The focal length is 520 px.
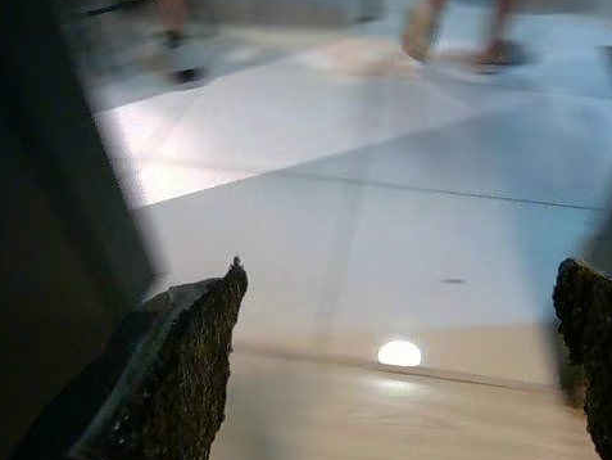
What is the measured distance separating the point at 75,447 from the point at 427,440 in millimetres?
813

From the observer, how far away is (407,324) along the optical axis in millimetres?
940

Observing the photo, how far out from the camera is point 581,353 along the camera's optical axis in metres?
0.092

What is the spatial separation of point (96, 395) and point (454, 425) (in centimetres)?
82.4

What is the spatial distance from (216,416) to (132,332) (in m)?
0.026

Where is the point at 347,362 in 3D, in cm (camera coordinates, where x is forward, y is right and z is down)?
(89.1, 7.2, 23.0)

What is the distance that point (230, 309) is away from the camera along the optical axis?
0.104 meters

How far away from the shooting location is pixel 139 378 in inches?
2.67

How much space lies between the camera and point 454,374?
858 millimetres

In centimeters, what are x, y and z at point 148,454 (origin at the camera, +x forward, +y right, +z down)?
(6.6, -2.0, 2.8)

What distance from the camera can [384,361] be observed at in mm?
888

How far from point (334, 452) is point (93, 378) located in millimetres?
797

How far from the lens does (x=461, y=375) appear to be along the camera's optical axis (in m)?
0.856

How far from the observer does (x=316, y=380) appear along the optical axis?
0.870 m

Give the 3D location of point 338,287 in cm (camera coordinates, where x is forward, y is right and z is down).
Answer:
(101.0, 6.4, 11.2)

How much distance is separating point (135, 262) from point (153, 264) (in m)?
0.062

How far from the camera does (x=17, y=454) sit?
63mm
